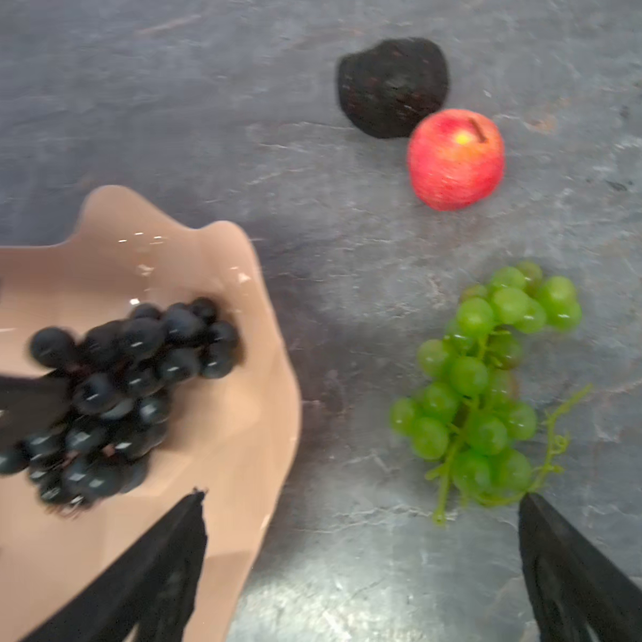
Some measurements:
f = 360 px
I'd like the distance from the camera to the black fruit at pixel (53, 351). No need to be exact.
16 cm
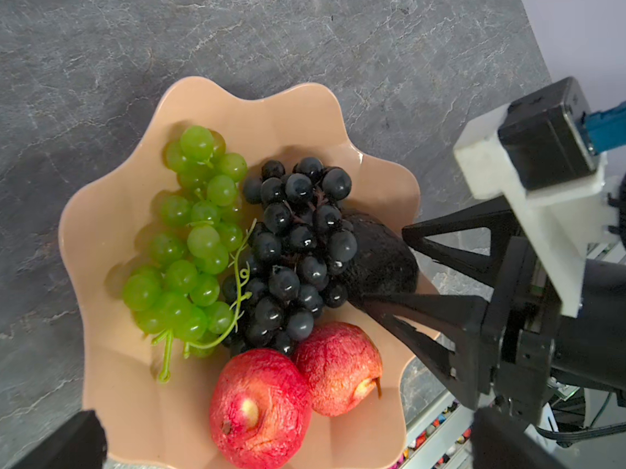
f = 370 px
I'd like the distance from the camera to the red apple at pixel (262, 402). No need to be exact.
20 cm
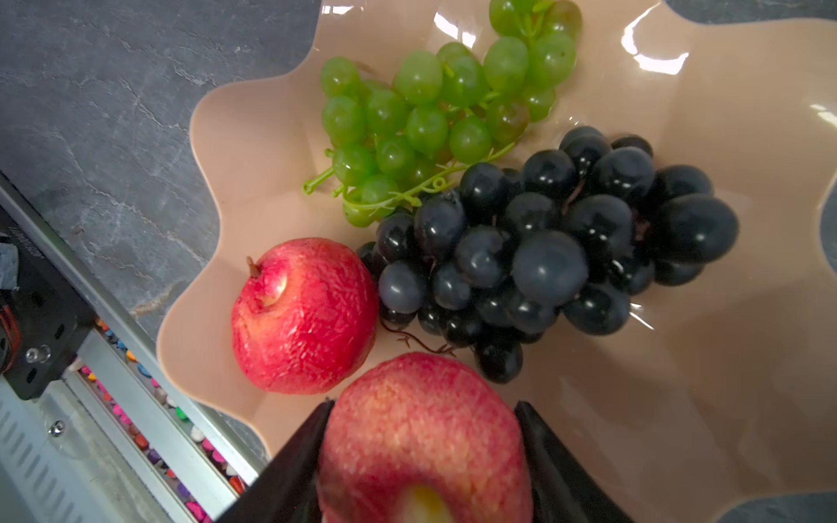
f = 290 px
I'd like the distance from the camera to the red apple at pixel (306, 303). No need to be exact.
10 cm
